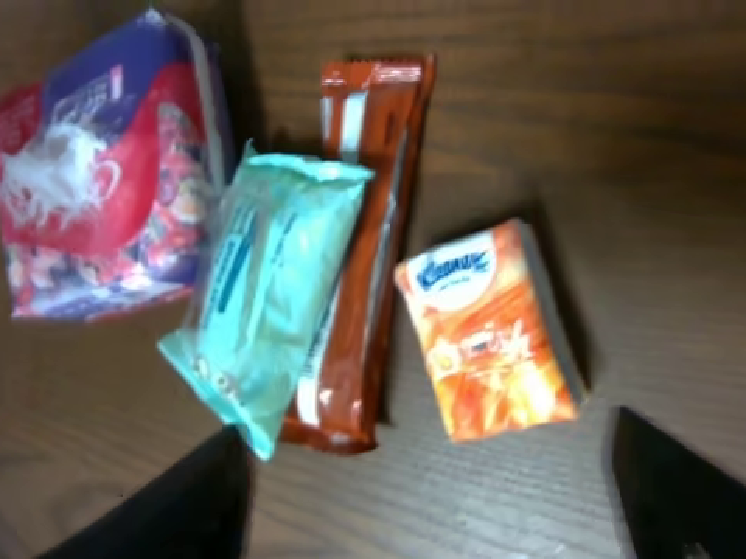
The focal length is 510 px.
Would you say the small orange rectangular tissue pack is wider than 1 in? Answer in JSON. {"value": true}
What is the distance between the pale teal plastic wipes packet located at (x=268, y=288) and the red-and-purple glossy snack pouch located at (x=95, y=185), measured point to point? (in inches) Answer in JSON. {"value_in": 3.8}
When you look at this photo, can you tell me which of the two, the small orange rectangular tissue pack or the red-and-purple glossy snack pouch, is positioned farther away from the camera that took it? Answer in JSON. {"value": "red-and-purple glossy snack pouch"}
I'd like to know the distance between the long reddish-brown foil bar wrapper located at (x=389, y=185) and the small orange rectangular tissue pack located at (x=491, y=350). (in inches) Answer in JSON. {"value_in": 3.2}
